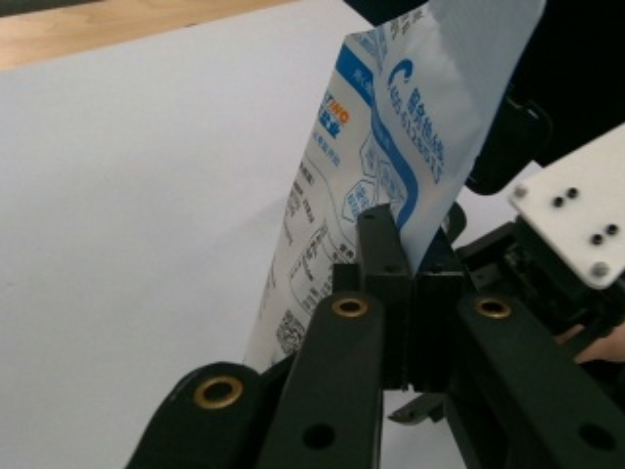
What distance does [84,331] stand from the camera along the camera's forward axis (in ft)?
0.86

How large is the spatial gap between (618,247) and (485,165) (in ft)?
0.51

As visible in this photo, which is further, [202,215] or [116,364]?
[202,215]

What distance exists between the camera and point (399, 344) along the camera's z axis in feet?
0.27

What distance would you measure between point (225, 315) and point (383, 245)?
22.2 centimetres

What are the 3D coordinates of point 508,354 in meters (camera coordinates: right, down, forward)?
(0.029, 0.018, 0.060)

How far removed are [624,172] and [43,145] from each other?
0.36 meters

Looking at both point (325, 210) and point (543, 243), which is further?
point (543, 243)

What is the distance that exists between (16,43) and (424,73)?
0.43m

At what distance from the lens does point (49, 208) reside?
298mm

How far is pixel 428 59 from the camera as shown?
0.299 feet

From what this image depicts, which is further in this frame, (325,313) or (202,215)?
(202,215)

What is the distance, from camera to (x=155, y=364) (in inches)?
10.38

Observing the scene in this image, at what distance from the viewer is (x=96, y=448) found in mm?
232

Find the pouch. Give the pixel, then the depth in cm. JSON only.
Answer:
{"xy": [397, 137], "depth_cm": 10.3}

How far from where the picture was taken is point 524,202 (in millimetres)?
175

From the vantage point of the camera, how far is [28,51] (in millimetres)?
392

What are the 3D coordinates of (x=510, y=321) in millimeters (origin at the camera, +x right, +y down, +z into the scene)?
(33, 15, 68)
